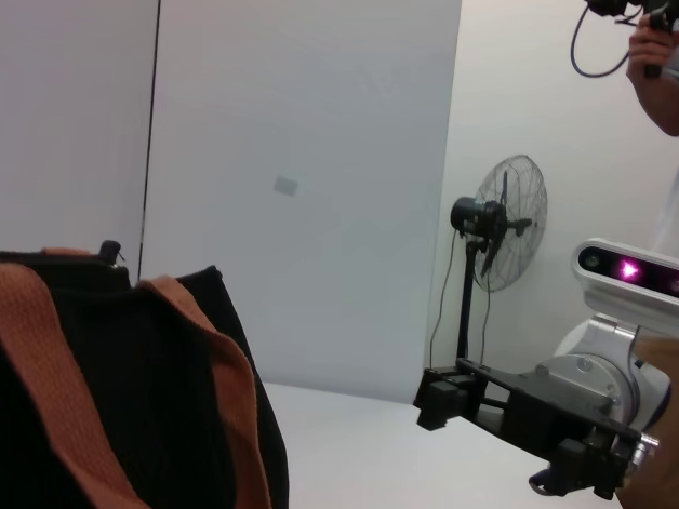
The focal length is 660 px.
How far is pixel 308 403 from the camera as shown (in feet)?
2.628

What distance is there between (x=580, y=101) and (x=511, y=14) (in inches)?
19.24

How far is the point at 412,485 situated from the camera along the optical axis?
59.8cm

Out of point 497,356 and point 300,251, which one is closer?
point 300,251

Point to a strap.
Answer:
(49, 397)

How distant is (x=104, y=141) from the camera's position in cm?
77.8

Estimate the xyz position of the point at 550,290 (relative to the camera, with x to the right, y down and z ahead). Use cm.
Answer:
(98.9, 16.8, 310.8)

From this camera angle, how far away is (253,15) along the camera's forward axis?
83.1cm

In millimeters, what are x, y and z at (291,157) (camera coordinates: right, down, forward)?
(-62, -125, 845)

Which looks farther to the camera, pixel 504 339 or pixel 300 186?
pixel 504 339

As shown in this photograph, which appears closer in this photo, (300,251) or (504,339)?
(300,251)

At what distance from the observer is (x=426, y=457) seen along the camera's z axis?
665 mm

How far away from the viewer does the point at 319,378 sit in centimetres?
86.5

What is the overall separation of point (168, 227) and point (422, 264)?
1.115 feet

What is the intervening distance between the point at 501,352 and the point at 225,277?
8.086 ft

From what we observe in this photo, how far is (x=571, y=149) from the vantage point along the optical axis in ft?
9.768

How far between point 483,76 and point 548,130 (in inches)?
14.89

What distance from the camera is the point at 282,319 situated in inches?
34.12
